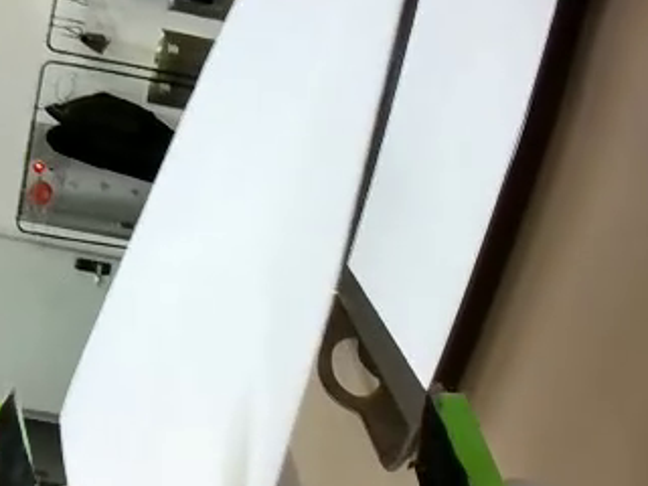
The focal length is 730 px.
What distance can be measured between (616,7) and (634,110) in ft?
0.20

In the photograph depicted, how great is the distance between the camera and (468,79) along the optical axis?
19.82 inches

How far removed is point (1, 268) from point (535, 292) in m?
4.47

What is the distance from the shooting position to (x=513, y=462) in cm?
39.6

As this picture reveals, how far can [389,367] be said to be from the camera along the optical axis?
56.0cm

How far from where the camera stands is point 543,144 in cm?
40.9

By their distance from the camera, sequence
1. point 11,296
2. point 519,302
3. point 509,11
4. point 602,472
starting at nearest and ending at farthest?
point 602,472, point 519,302, point 509,11, point 11,296

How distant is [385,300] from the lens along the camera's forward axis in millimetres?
585

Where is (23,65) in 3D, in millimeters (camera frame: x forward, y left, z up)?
(3870, 1718, 1017)

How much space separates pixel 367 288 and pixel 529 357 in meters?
0.24

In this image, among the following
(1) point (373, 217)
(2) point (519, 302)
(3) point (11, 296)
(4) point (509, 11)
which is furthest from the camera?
(3) point (11, 296)

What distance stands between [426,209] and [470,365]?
13.5 cm

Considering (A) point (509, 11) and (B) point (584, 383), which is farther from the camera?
(A) point (509, 11)

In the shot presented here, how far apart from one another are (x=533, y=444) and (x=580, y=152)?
15.8cm

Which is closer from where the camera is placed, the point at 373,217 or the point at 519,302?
the point at 519,302

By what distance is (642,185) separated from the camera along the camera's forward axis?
33.1 cm

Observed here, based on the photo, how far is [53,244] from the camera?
434.3cm

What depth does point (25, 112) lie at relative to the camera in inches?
156.57

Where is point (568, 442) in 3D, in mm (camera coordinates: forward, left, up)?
(354, -127, -102)

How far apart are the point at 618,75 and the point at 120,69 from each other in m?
3.96

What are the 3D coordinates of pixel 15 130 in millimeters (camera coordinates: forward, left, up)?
(4007, 1813, 656)

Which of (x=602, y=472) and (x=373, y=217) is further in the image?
(x=373, y=217)

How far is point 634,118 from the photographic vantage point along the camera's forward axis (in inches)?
13.42
